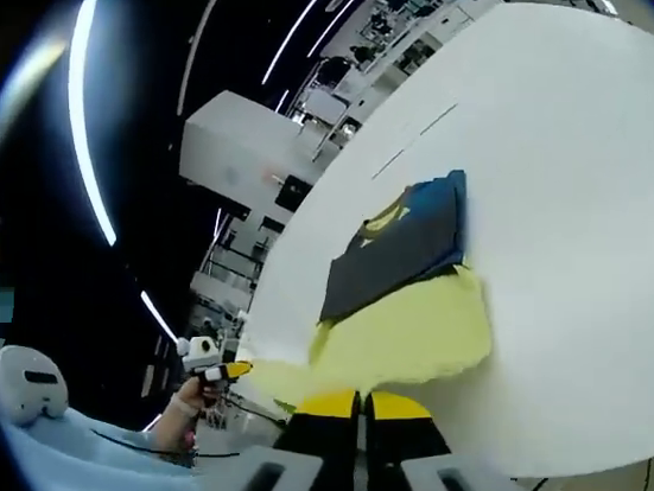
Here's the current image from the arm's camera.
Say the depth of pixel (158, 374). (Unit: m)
4.76 m, roughly.

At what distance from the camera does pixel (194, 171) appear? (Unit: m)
Around 3.12 m.

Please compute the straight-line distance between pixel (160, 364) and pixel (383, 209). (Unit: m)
Around 6.94 m.

